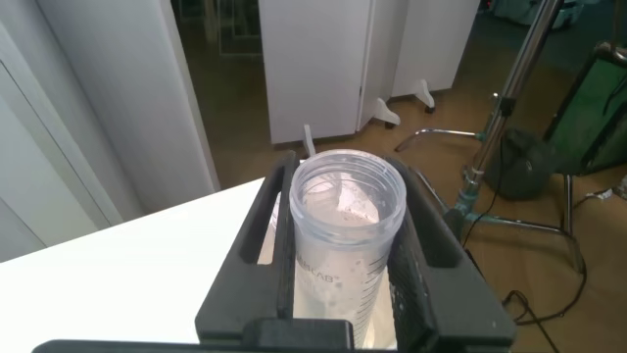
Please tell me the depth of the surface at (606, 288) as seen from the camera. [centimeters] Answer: 95.0
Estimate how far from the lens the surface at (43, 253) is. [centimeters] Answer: 23.7
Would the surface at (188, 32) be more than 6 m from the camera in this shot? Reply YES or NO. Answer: NO
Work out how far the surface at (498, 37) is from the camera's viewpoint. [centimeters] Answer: 248.2
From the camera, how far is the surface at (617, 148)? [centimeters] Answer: 126.4
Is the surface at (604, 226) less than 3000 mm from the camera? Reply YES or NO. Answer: YES
